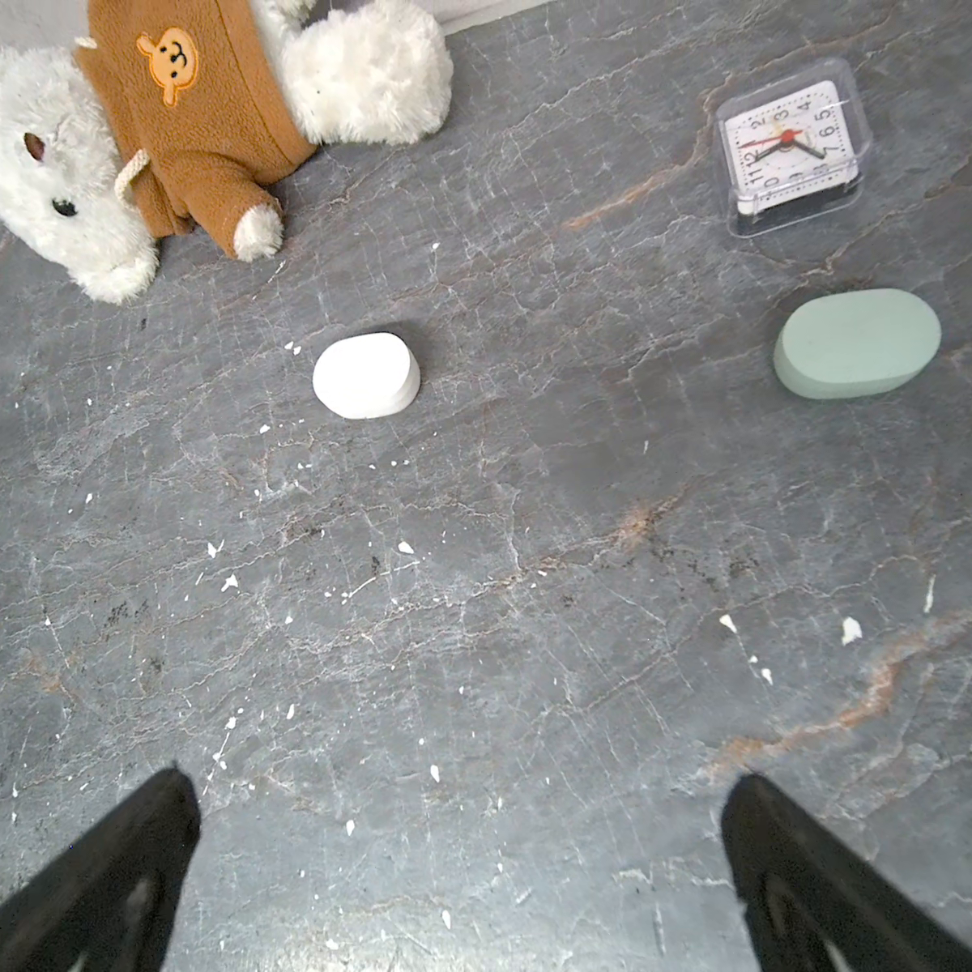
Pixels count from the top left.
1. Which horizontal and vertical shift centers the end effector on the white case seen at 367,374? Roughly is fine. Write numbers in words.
Left by five centimetres, up by zero centimetres.
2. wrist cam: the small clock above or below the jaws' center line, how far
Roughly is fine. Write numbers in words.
Up by eleven centimetres.
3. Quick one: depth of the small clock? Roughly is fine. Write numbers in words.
Twenty-seven centimetres.
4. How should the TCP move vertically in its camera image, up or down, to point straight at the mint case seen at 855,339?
Up.
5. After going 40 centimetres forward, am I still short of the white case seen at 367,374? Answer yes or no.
No.
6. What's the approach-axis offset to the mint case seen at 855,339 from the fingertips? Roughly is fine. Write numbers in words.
Seventeen centimetres.
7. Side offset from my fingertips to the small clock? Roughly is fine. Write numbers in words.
Right by seventeen centimetres.
